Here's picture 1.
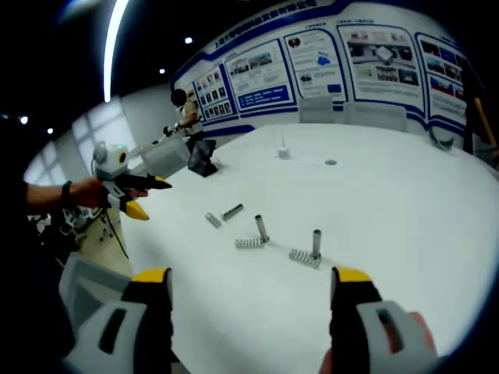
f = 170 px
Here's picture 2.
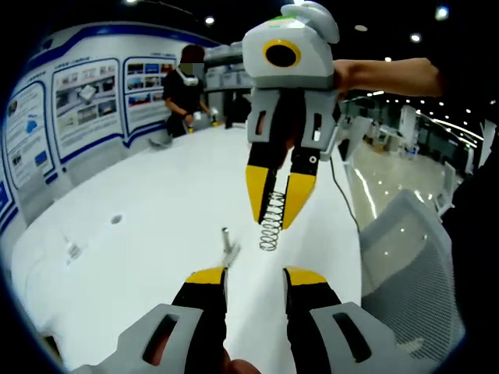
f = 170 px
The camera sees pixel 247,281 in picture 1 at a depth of 9 inches.
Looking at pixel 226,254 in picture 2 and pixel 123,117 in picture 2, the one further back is pixel 123,117 in picture 2.
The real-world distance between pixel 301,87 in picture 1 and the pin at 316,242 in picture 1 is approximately 90 inches.
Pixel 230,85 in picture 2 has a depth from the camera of 86 inches.
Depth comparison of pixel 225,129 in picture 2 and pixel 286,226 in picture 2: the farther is pixel 225,129 in picture 2.
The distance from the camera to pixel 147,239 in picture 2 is 12 inches.
